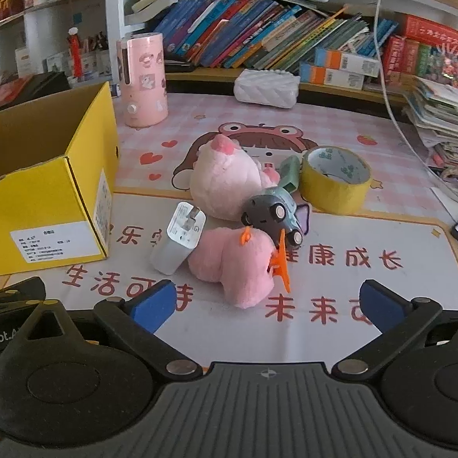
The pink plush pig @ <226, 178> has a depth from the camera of 10.2 inches.
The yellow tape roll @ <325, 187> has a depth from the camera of 12.4 inches.
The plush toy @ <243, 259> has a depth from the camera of 8.4 inches.
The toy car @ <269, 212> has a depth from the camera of 9.6 inches.
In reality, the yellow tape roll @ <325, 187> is 3.1 inches wide.
